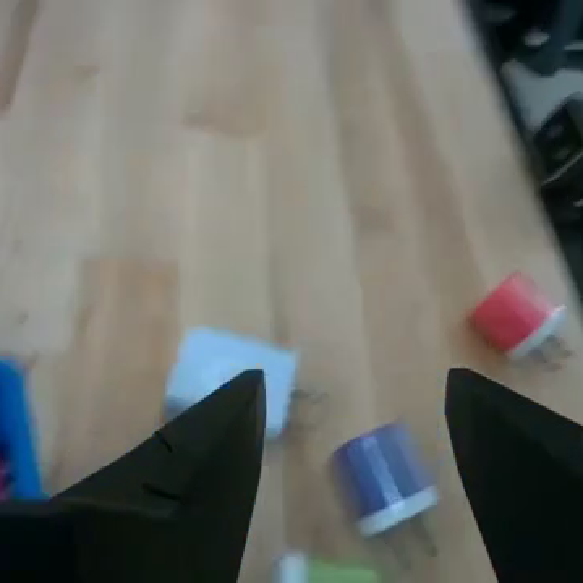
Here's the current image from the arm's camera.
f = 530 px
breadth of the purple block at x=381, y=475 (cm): 3.3
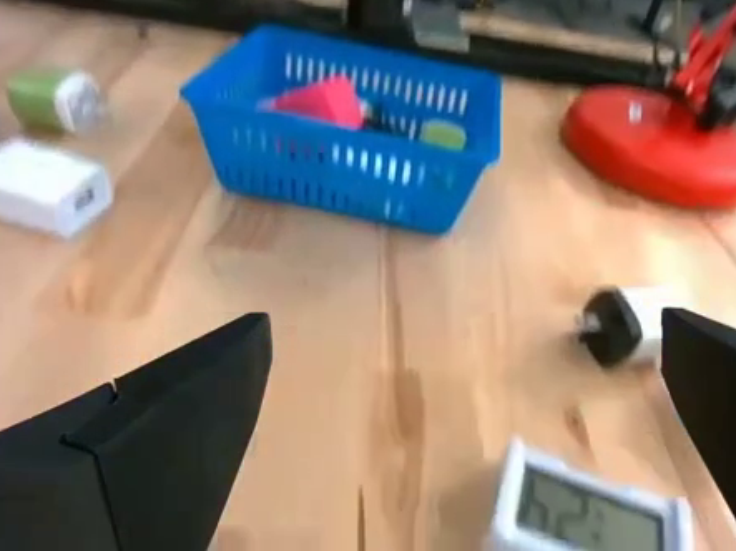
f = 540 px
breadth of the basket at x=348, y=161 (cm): 14.8
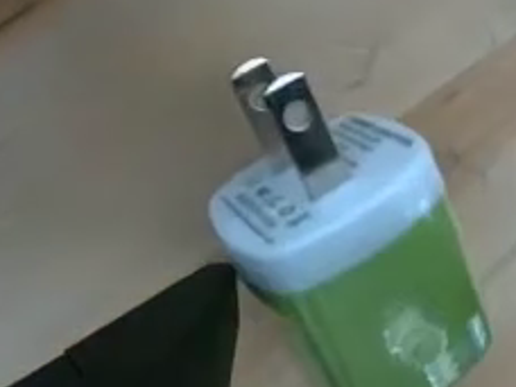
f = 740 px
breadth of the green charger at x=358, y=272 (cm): 2.7
